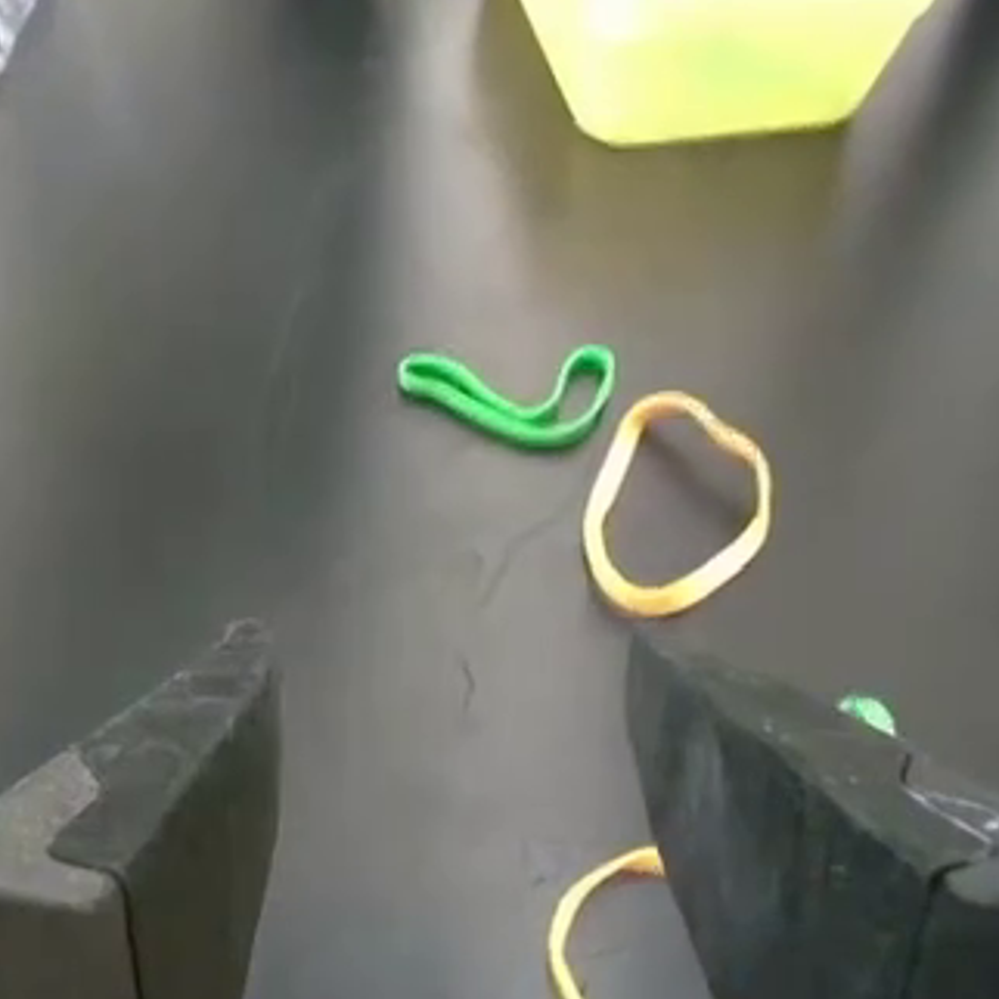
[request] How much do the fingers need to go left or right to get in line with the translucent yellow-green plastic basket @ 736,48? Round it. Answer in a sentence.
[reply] I need to move sideways to line up with the translucent yellow-green plastic basket, and the move is 4 inches right.
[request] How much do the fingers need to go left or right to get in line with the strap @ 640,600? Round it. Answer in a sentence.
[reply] I need to move sideways to line up with the strap @ 640,600, and the move is 2 inches right.
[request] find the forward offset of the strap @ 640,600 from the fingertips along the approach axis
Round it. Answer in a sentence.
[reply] The remaining forward travel before the fingers are even with the strap @ 640,600 is 5 inches.
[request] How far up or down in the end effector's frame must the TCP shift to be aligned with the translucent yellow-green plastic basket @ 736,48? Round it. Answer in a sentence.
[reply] The TCP, moving up or down in the tool frame to center on the translucent yellow-green plastic basket @ 736,48, needs to go 3 inches up.
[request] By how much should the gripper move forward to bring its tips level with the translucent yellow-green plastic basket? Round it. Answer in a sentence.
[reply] The axial distance from the jaws to the translucent yellow-green plastic basket is 11 inches.
